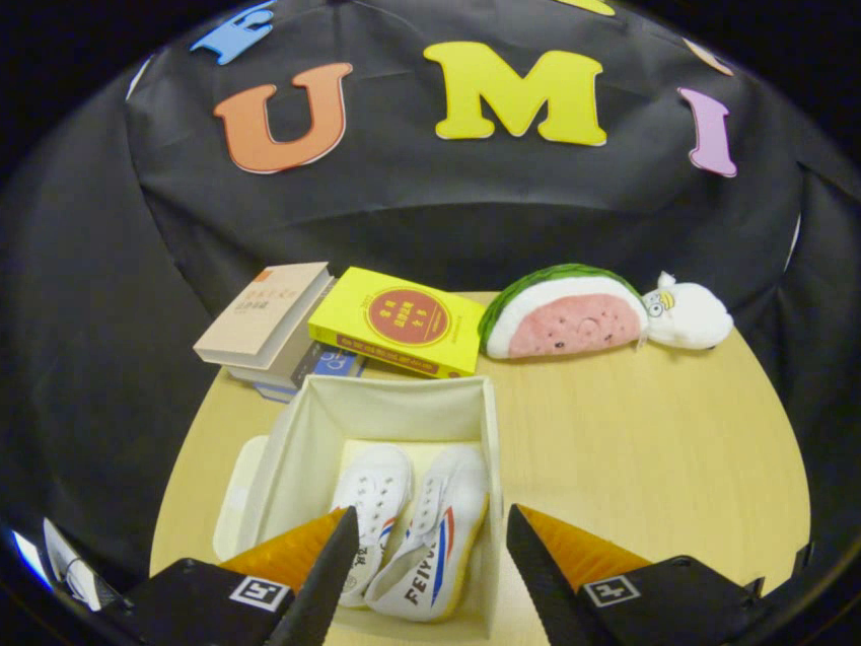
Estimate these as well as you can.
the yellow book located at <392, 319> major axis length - 9.6 inches
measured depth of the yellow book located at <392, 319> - 18.2 inches
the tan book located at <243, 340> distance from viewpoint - 16.3 inches
